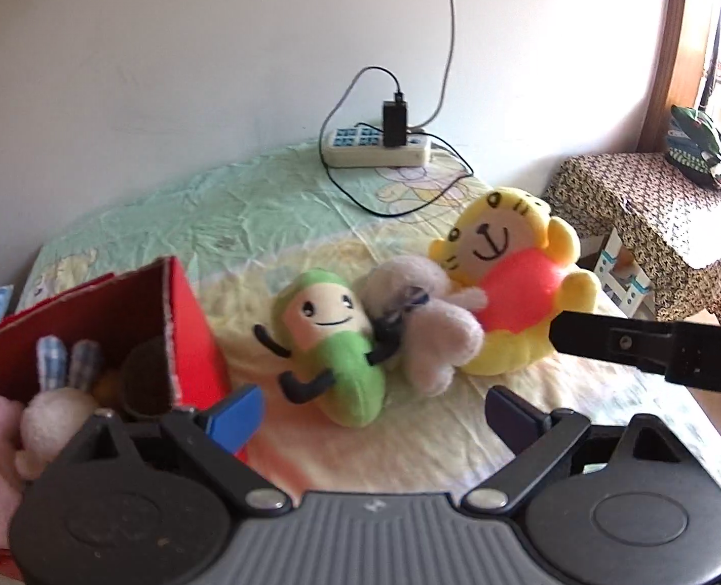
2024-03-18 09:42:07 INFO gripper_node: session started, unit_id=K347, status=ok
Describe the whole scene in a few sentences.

Several soft toys lie on a pale, patterned cloth, with more toys inside an open red box on the left. Behind them, a power strip with cables sits near a plain wall, and a patterned cloth covers something on the right. Dark gripper parts fill the bottom of the view.

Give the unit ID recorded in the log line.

K347

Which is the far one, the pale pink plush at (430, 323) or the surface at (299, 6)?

the surface at (299, 6)

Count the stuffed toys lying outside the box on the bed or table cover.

Three

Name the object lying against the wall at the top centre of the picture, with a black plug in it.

A white power strip

